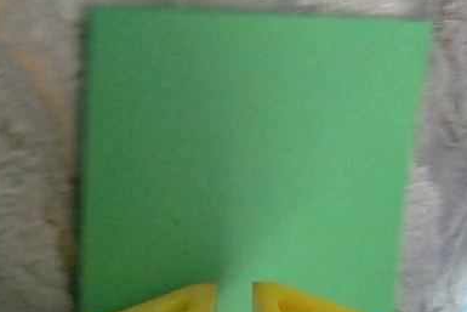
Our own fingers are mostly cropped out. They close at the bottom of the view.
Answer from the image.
the green paper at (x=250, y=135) alignment move from the gripper axis:
0.003 m right; 0.033 m up
fingertips to the green paper along approach axis:
0.009 m
